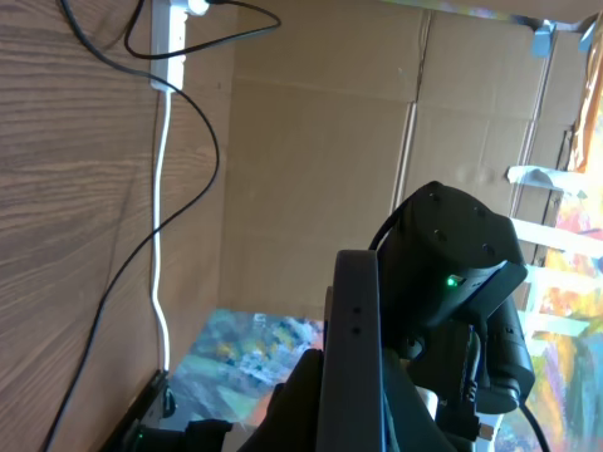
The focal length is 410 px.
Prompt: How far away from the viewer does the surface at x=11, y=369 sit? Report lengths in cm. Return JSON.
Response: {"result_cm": 35.7}

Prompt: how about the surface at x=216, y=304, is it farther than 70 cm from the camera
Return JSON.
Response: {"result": true}

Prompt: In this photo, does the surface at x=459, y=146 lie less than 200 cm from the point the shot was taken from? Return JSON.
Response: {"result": true}

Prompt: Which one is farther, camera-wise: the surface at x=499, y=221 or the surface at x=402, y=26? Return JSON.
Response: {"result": "surface at x=402, y=26"}

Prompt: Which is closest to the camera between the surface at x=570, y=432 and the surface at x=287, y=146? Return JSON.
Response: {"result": "surface at x=287, y=146"}

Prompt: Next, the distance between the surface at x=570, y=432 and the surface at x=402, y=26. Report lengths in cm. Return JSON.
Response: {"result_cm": 127.3}

